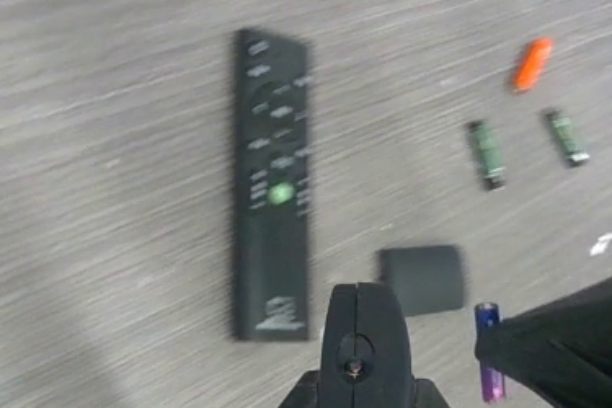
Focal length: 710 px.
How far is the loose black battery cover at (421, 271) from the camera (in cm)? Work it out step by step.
Actual size ≈ 3.8 cm
Edge pixels: (420, 247), (424, 314)
Size in pixels = √((424 − 420)² + (314 − 247)²) = 67 px
Distance = focal length × actual size ÷ size in pixels = 710 × 3.8 ÷ 67 = 40.3 cm
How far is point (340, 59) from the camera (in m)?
0.38
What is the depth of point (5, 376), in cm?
27.9
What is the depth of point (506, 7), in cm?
45.7
